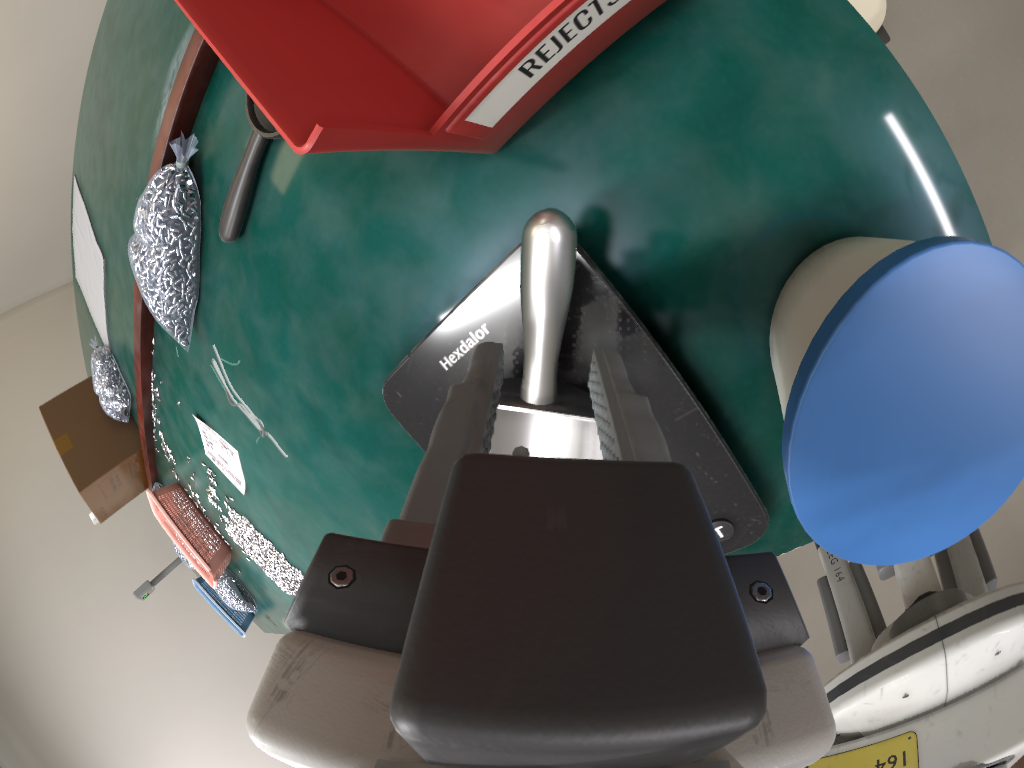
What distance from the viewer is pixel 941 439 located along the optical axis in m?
0.079

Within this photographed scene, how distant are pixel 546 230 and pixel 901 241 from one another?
0.135 metres

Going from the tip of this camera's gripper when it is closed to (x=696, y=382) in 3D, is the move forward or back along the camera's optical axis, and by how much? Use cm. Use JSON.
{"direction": "forward", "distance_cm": 3.4}

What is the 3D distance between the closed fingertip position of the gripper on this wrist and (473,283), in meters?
0.085

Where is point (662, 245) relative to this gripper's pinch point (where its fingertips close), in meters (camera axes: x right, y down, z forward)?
(0.057, -0.058, 0.012)

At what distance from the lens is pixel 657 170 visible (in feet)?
0.540

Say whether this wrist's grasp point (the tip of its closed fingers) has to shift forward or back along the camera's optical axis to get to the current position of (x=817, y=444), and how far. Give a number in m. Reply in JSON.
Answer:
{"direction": "back", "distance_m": 0.068}

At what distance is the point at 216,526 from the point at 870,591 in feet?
4.068

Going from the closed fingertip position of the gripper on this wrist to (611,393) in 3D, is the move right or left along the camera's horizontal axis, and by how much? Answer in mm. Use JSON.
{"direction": "right", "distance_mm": 18}

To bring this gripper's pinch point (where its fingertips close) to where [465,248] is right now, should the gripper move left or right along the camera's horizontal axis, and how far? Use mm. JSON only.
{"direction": "left", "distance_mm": 40}

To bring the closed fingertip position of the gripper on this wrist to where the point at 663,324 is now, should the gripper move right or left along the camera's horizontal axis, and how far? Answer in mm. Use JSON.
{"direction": "right", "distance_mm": 62}

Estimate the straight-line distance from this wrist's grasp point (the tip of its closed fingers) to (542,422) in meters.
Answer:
0.064

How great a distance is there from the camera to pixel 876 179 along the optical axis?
120 mm

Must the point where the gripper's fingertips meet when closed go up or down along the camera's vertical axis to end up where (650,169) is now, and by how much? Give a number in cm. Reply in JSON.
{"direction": "up", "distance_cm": 9.1}

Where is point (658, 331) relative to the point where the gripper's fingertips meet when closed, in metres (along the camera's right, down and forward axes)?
(0.060, -0.018, 0.031)

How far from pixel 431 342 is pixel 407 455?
4.66 inches

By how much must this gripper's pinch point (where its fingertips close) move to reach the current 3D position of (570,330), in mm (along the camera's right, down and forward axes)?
(14, -18, 30)

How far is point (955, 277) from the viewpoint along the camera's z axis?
0.204ft

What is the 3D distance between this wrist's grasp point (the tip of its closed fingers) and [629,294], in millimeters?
64

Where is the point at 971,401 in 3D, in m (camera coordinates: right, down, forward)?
(0.144, 0.005, 0.070)
